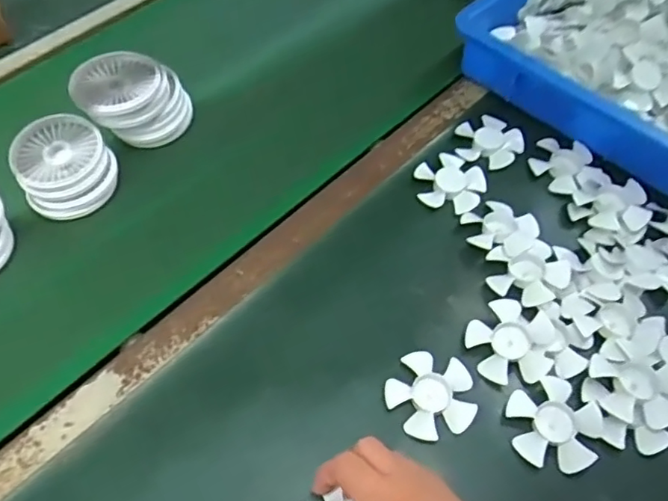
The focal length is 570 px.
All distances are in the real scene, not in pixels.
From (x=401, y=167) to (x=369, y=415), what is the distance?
25.8 centimetres

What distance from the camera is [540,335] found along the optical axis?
48.7 centimetres

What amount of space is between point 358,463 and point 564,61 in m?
0.493

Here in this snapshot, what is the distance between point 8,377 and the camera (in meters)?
0.584

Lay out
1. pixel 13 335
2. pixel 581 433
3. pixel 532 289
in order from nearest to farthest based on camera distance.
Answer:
1. pixel 581 433
2. pixel 532 289
3. pixel 13 335

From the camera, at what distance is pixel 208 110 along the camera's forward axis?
0.656 metres

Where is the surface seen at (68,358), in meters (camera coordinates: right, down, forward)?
(-0.287, 0.117, 0.617)

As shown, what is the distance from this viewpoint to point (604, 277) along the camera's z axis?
0.509 m

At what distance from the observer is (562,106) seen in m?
0.588

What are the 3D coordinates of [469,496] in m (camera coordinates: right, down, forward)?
(0.103, 0.187, 0.432)

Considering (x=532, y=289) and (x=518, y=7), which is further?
(x=518, y=7)

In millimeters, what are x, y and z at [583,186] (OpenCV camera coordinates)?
(257, -66, 587)

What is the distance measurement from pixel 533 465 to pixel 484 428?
0.044 metres

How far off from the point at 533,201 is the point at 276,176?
28.3 cm

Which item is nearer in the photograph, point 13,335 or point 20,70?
point 13,335

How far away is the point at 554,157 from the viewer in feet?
1.995

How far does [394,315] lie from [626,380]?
7.57 inches

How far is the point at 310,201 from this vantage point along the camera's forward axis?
1.870 ft

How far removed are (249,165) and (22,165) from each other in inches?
9.14

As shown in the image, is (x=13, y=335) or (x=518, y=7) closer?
(x=13, y=335)

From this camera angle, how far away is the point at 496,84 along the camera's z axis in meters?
0.662

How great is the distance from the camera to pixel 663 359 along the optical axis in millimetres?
468

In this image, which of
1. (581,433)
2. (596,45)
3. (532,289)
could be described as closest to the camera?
(581,433)
